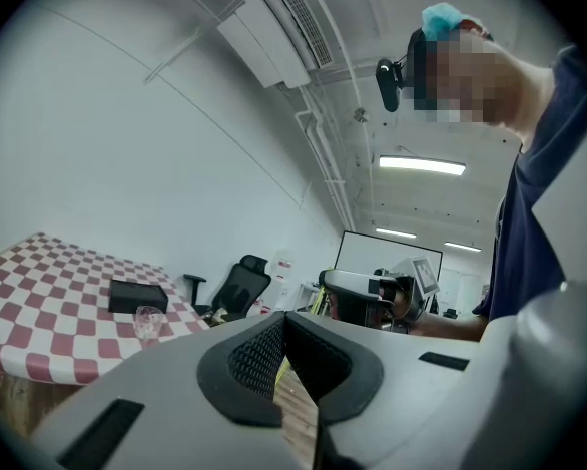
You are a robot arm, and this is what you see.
how about point (258, 272), is it farther than 0.9 metres from the camera
(A) Yes (B) No
(A) Yes
Where along the depth axis is point (305, 177), counting from the camera?
(A) 1.31 metres (B) 2.67 metres (C) 1.87 metres
(B) 2.67 metres
Between point (312, 98) and point (340, 140), what's the distance?
(A) 0.99 metres (B) 1.70 metres
(A) 0.99 metres
How far does point (243, 144) lie from the point of view of this shot?
(A) 2.79 metres (B) 1.47 metres
(B) 1.47 metres
Estimate, in the real 3D scene, the distance from point (258, 272) to point (320, 102).
(A) 0.55 metres (B) 2.10 metres (C) 4.10 metres (D) 1.08 metres
(B) 2.10 metres
